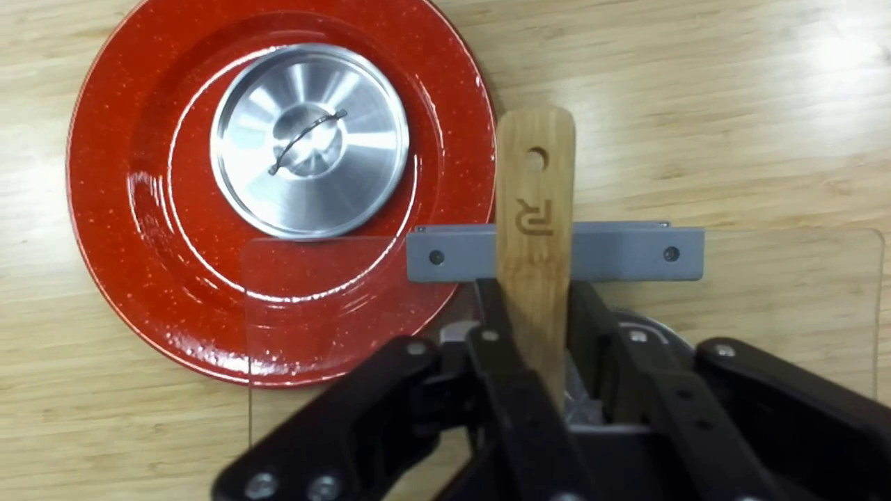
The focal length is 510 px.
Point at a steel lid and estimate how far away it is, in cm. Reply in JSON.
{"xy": [310, 184], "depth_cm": 30.5}
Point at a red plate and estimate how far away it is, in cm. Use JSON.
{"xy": [112, 138], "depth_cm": 30.5}
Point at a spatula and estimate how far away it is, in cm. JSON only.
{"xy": [535, 216], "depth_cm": 15.9}
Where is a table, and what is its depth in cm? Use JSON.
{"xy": [731, 160], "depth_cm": 29.3}
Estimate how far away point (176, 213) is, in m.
0.315
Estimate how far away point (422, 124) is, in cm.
30.6
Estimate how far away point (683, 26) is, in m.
0.299
